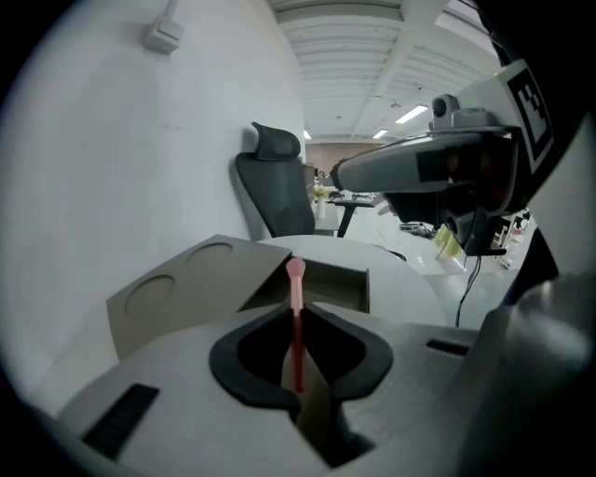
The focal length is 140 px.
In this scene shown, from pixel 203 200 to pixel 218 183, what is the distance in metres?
0.089

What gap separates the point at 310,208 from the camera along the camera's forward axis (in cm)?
93.1

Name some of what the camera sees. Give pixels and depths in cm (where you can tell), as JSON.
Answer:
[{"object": "brown cardboard box", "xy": [186, 284], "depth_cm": 14.4}, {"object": "brush", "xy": [295, 321]}]

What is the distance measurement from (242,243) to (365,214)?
11.949 feet

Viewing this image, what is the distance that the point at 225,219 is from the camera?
0.478 m

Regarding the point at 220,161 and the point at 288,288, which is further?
the point at 220,161

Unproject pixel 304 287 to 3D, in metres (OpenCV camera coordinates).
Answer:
(0.008, 0.077, 0.202)

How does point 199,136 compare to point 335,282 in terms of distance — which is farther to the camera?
point 199,136

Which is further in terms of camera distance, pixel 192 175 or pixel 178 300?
pixel 192 175

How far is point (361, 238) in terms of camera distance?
2.255 m

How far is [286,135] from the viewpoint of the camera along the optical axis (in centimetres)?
65.7

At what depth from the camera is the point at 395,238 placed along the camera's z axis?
7.362 feet

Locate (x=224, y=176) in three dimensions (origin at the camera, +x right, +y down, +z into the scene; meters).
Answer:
(-0.266, -0.214, 0.448)

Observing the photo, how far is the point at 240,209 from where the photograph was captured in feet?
1.863

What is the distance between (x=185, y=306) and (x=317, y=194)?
145.6cm

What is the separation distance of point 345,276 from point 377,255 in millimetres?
137

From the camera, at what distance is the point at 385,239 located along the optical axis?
2.201 metres

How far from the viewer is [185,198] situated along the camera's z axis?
0.307 m
